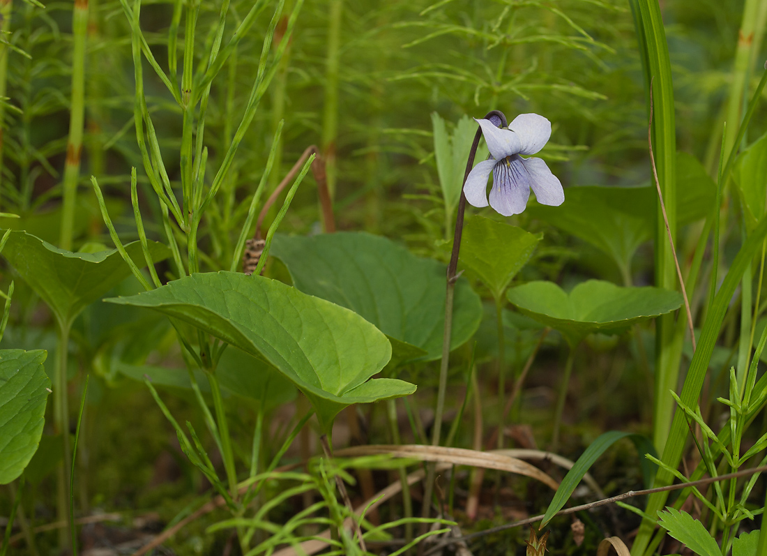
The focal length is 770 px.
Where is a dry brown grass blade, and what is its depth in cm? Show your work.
Location: (453, 457)
Edges: (338, 450), (558, 483)
Size in the image = sqrt((558 - 338)**2 + (483 - 450)**2) = 222 px
Actual size ~ 4.1 cm
Distance from the camera = focal length * actual size / size in the image = 770 * 4.1 / 222 = 14.2 cm
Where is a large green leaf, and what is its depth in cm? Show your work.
Location: (285, 336)
Edges: (108, 299), (412, 391)
Size in the image = sqrt((412 - 108)**2 + (391 - 299)**2) = 318 px
Actual size ~ 5.1 cm
Distance from the camera = focal length * actual size / size in the image = 770 * 5.1 / 318 = 12.3 cm
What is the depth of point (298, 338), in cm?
12.7
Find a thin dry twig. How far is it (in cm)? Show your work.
Location: (666, 215)
Edges: (650, 82), (693, 351)
Size in the image = sqrt((693 - 650)**2 + (351 - 82)**2) = 272 px
Actual size ~ 5.0 cm
Distance from the camera = focal length * actual size / size in the image = 770 * 5.0 / 272 = 14.2 cm
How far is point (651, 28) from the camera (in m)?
0.137
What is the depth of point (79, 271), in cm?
14.5
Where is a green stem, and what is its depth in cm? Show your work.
Location: (63, 430)
Edges: (61, 324), (63, 545)
Size in the image = sqrt((63 - 61)**2 + (545 - 324)**2) = 221 px
Actual size ~ 4.7 cm
Distance from the camera = focal length * actual size / size in the image = 770 * 4.7 / 221 = 16.4 cm
